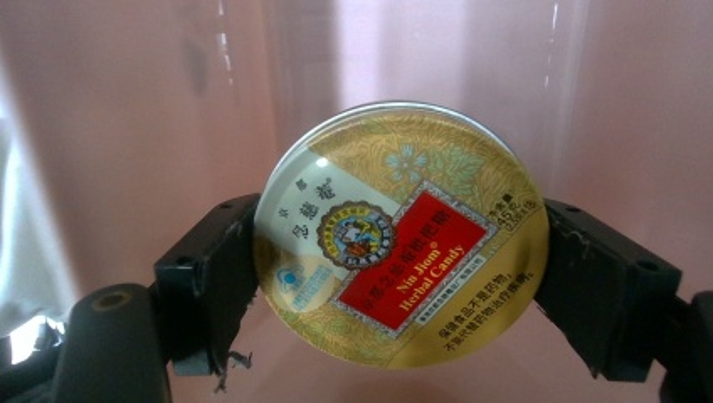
1. Which object has the greater depth, the surface at <86, 195> or the surface at <549, 104>?
surface at <86, 195>
2. Calculate the distance from the surface at <86, 195> to the surface at <660, 343>. I need it in cm. Digits only.
26.2
3. For this image, is the surface at <446, 237> less than 4.2 centimeters away from the camera? (Y/N)
N
4. Tell me which of the surface at <216, 61> and the surface at <660, 343> is more distant from the lens.
surface at <216, 61>
5. Let me know the depth of the surface at <274, 341>. I need it in cm. Digits only.
23.6
